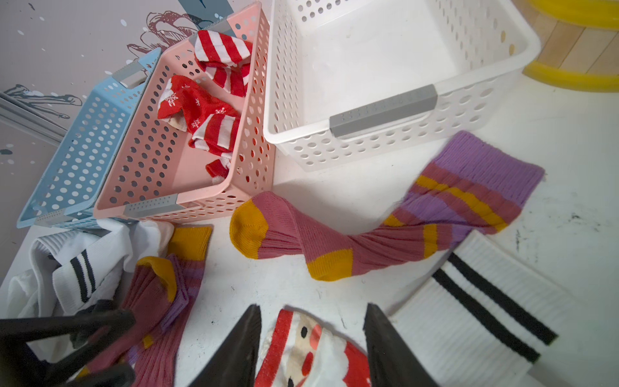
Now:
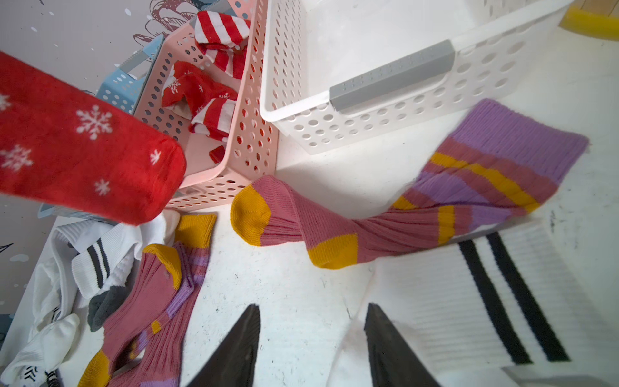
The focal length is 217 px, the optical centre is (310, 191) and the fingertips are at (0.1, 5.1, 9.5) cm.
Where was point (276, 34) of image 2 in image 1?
[276, 60]
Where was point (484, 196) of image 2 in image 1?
[461, 216]
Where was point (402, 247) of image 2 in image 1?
[392, 261]
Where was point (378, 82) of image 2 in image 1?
[373, 115]
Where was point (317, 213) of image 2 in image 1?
[315, 229]
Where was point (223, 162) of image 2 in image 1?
[227, 179]
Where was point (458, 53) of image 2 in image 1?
[440, 95]
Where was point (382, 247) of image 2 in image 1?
[374, 261]
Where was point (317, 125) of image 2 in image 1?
[315, 147]
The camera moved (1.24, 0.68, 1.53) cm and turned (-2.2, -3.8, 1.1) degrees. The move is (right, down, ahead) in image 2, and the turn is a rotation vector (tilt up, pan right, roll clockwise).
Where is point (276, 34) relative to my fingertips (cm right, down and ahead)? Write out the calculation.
Match in image 1: (276, 60)
Lens distortion: small, but non-square pixels can throw off triangulation
Depth by eye ≈ 23.9 cm
Right of the camera ≈ -3.8 cm
Down from the camera ≈ -16.1 cm
From the fingertips = (right, down, depth) - fingertips = (-3.8, -16.1, 23.9) - (0.1, 5.1, 9.5) = (-3.9, -21.2, 14.4) cm
Between the fingers? no
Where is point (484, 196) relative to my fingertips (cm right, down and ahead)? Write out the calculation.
Match in image 1: (461, 216)
Lens distortion: small
Corrected for the turn = (461, 216) rotated by (2.2, 3.8, -1.1) degrees = (483, 205)
Parallax in y = 205 - 196 = 9 px, too small to triangulate
Depth by eye ≈ 15.8 cm
Right of the camera = (x - centre x) × depth / focal length = (484 - 310) × 15.8 / 217 = 12.7 cm
Down from the camera = (y - centre y) × depth / focal length = (196 - 191) × 15.8 / 217 = 0.4 cm
From the fingertips = (right, down, depth) - fingertips = (12.7, 0.4, 15.8) - (0.1, 5.1, 9.5) = (12.6, -4.7, 6.3) cm
Between the fingers? no
